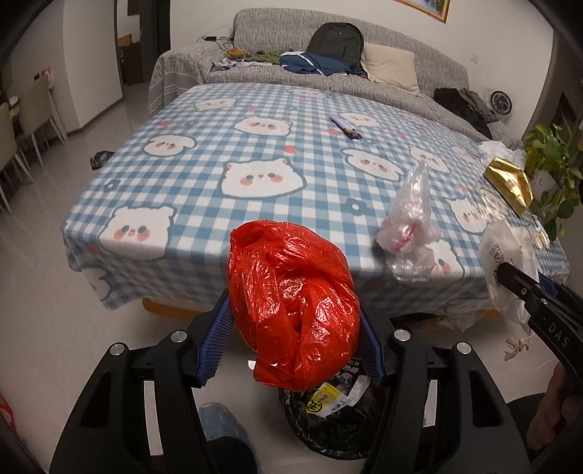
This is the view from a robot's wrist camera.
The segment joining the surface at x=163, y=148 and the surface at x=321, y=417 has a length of 65.2 centimeters.
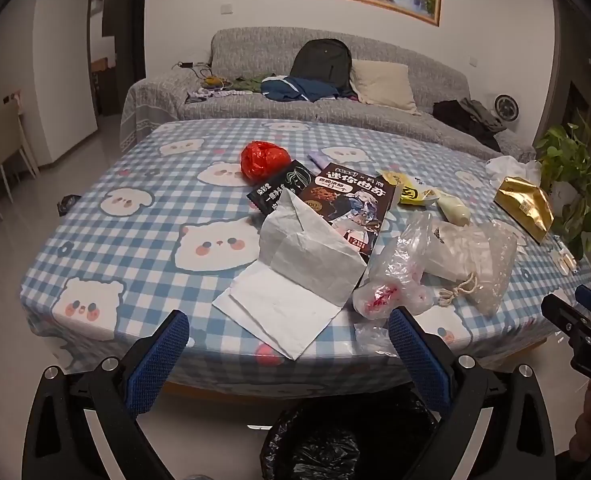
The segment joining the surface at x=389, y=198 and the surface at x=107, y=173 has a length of 48.8 centimeters.
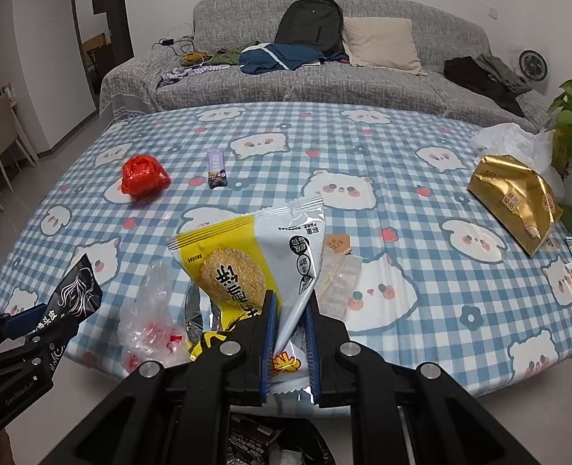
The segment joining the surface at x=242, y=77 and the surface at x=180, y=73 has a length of 38.0 centimeters.
